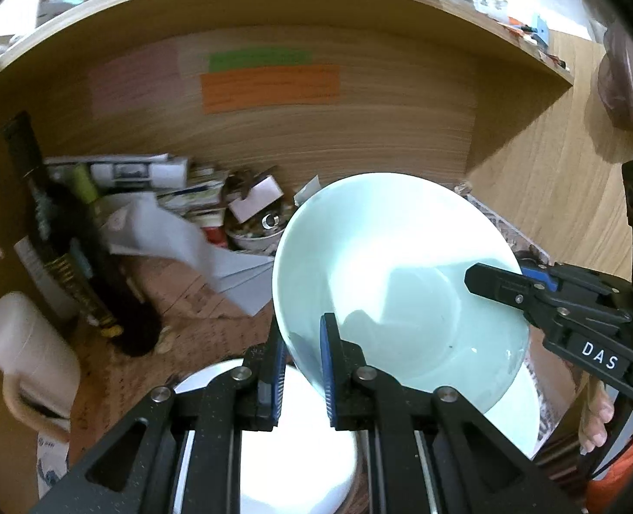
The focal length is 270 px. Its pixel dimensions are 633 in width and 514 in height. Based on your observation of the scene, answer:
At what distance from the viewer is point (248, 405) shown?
2.63 inches

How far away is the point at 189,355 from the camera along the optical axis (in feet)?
0.812

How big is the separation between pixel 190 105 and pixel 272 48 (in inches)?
5.59

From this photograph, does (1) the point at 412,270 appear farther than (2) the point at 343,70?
No

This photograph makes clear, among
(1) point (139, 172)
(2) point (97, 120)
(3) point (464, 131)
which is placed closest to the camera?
(1) point (139, 172)

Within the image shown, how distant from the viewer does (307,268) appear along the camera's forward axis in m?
0.142

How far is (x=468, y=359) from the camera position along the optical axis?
0.130 meters

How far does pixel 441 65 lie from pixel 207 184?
44.7 cm

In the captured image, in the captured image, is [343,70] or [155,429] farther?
[343,70]

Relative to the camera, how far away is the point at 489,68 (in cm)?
33.4

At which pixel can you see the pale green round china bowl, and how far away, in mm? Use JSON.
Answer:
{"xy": [395, 276], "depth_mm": 163}

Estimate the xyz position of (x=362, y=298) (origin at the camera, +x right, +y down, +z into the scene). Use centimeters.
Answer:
(2.7, 2.5, 15.5)

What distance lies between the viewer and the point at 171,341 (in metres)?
0.259

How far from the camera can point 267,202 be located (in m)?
0.357

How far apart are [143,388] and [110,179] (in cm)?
22.9

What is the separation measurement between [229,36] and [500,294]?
0.412 metres

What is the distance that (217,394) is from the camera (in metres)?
0.065

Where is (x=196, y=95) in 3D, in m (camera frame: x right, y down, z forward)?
(-0.167, -0.229, 0.297)
